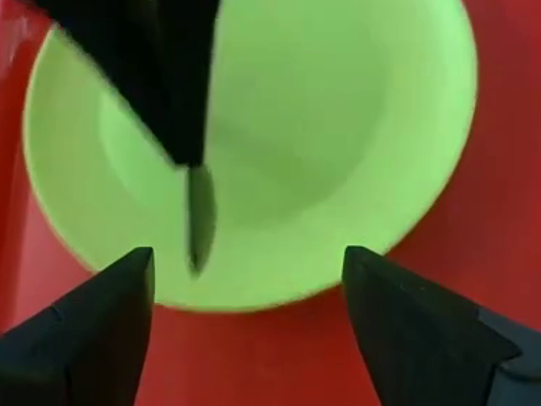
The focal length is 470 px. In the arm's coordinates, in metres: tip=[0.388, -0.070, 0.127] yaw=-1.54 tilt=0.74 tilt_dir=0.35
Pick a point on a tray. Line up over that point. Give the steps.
Tray: at (540, 235)
Spot straight below the gripper: (310, 314)
Gap right in the picture: about 0.108 m
Gap up in the picture: about 0.032 m
Picture right, in the arm's axes = (cos(yaw), sin(yaw)) = (cos(-1.54), sin(-1.54)) = (0.031, -1.000)
Picture up, in the arm's axes = (-sin(yaw), cos(yaw)) = (1.000, 0.031)
Move = gap right * picture right + gap up * picture up = 0.108 * (0.031, -1.000) + 0.032 * (1.000, 0.031) = (0.035, -0.107) m
Goal = tip + move = (0.388, -0.070) + (0.035, -0.107) = (0.423, -0.177) m
Length of the move = sqrt(0.035^2 + (-0.107)^2) = 0.113 m
Lined up already (within 0.02 m)? 0.113 >= 0.02, so no
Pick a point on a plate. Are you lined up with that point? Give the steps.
Plate: at (345, 83)
Spot straight below the gripper: (310, 314)
Gap right in the picture: about 0.030 m
Gap up in the picture: about 0.118 m
Picture right, in the arm's axes = (cos(yaw), sin(yaw)) = (cos(-1.54), sin(-1.54)) = (0.031, -1.000)
Picture up, in the arm's axes = (-sin(yaw), cos(yaw)) = (1.000, 0.031)
Move = gap right * picture right + gap up * picture up = 0.030 * (0.031, -1.000) + 0.118 * (1.000, 0.031) = (0.119, -0.026) m
Goal = tip + move = (0.388, -0.070) + (0.119, -0.026) = (0.507, -0.096) m
Length of the move = sqrt(0.119^2 + (-0.026)^2) = 0.122 m
Lined up (within 0.02 m)? 0.122 >= 0.02, so no
